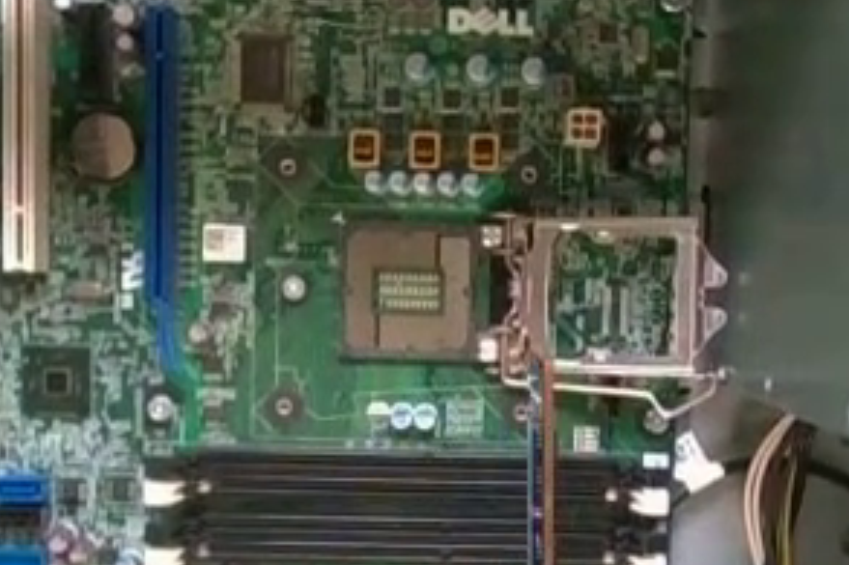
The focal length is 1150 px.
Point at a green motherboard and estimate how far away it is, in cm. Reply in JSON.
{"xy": [256, 288], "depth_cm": 36.1}
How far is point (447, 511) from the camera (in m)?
0.36
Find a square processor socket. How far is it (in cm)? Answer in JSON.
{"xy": [410, 288], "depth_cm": 36.1}
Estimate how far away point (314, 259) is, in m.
0.36
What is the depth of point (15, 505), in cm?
36.0
